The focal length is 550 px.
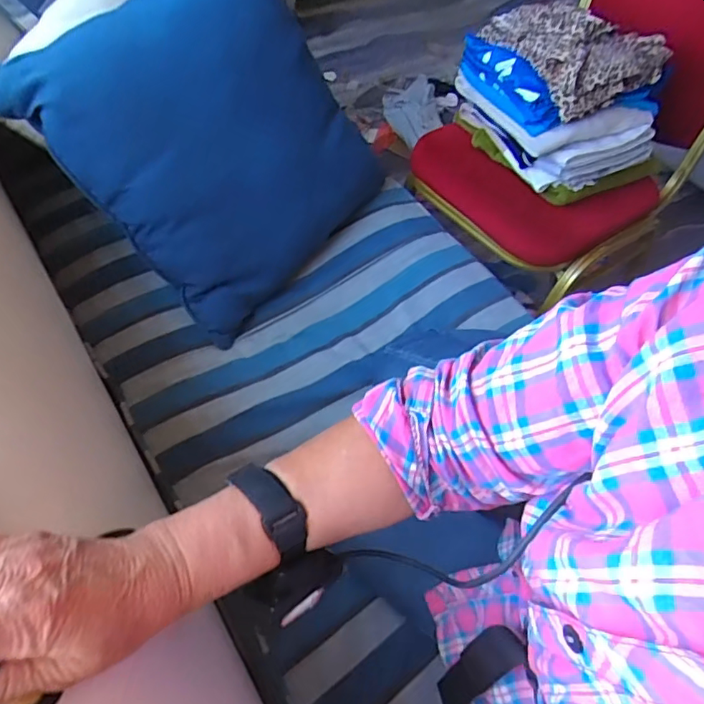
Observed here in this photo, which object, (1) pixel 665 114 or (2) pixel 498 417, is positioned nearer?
(2) pixel 498 417

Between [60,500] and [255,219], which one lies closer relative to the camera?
[60,500]

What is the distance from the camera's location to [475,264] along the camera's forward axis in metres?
1.005

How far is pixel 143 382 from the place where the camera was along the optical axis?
2.710ft

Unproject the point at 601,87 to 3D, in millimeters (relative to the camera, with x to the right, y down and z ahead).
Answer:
(414, -439, 909)

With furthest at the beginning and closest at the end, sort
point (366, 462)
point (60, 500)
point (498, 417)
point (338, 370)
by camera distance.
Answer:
1. point (338, 370)
2. point (60, 500)
3. point (366, 462)
4. point (498, 417)

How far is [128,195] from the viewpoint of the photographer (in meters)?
0.771

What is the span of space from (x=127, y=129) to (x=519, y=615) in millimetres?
802

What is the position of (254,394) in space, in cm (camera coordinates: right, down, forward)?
(-14.4, 6.4, 81.5)

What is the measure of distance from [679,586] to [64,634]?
271 millimetres

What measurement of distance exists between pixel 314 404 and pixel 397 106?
1.582 m

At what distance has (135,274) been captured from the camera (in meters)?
0.939

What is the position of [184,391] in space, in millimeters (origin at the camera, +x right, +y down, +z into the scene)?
(-248, 58, 815)

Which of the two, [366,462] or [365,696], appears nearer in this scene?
[366,462]

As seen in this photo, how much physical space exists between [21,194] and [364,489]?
3.790ft

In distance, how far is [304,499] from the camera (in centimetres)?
36.7

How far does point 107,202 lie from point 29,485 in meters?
0.390

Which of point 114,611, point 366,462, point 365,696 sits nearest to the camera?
point 114,611

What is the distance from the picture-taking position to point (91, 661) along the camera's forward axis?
0.275 meters

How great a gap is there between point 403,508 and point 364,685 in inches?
13.66

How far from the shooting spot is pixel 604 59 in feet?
3.044

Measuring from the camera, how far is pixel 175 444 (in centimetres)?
77.5

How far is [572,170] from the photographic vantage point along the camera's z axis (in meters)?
0.969
